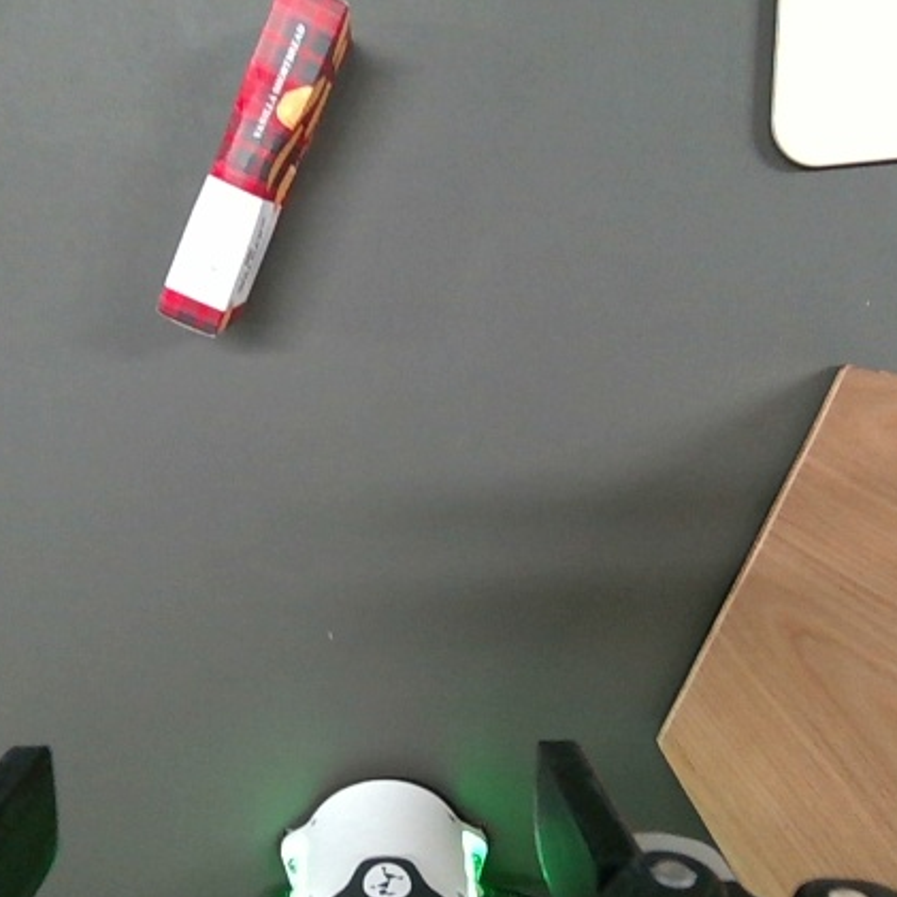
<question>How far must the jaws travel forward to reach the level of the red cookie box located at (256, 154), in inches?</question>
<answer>It's 14.4 inches.</answer>
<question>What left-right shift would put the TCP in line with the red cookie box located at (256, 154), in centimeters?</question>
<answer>Maybe 4.2 centimeters left.</answer>
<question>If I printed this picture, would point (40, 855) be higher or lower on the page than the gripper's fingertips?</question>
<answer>Point (40, 855) is lower in the picture.</answer>
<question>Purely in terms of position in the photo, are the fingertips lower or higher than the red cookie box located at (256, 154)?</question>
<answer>The fingertips are lower in the photo.</answer>
